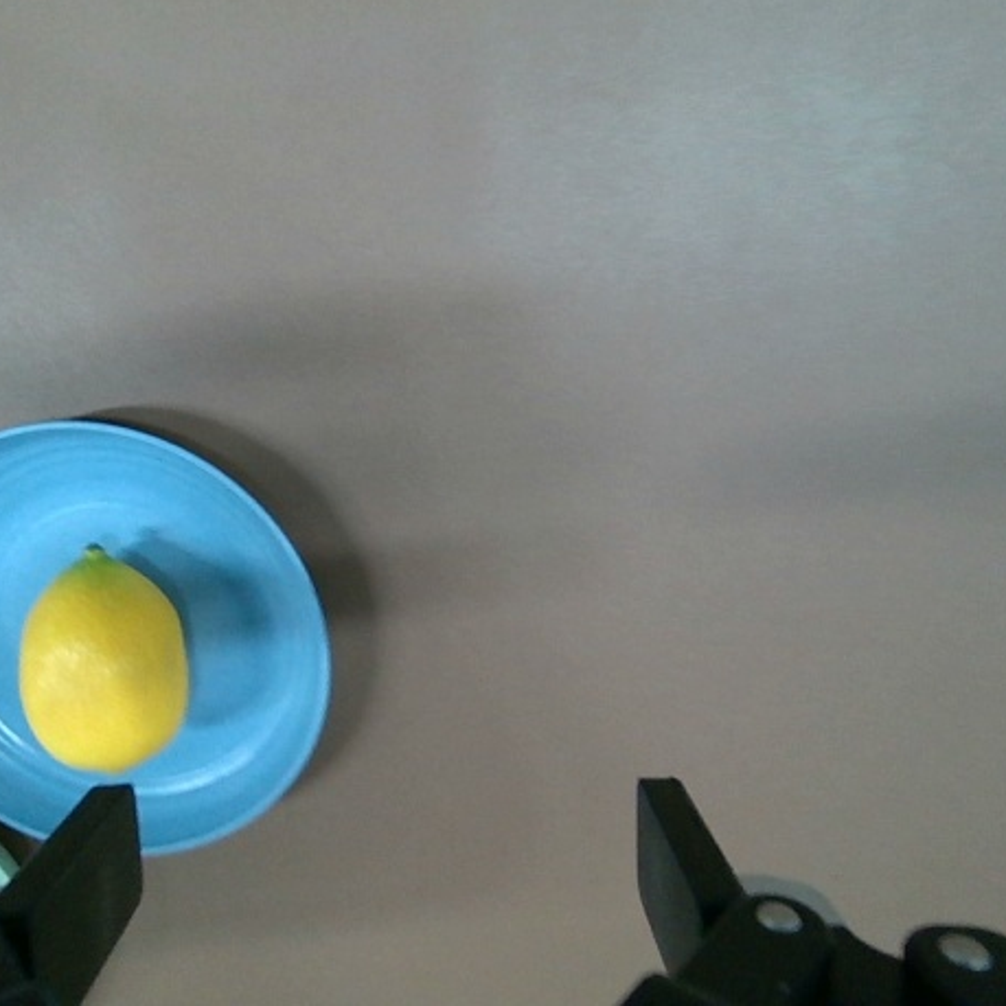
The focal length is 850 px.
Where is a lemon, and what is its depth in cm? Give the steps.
Position in the image: (101, 678)
Endpoints: (20, 659), (187, 659)
Apparent size = 187 - 20 = 167 px
True size ~ 6.1 cm
Depth = focal length * true size / apparent size = 850 * 6.1 / 167 = 31.0 cm
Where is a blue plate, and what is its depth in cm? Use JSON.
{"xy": [5, 513], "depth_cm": 35.7}
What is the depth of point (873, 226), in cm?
31.6
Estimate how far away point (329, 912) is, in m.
0.410
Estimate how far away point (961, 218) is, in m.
0.313
